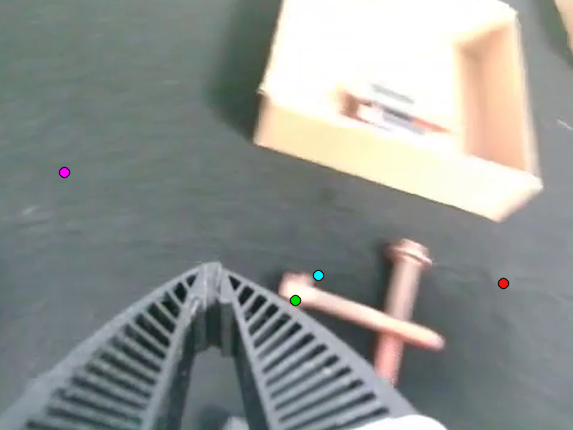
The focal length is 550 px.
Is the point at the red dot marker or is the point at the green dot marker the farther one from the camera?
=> The point at the red dot marker is further away.
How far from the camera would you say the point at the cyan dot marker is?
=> Depth: 272 millimetres.
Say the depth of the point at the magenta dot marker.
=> About 259 millimetres.
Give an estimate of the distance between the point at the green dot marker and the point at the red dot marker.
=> Close to 121 millimetres.
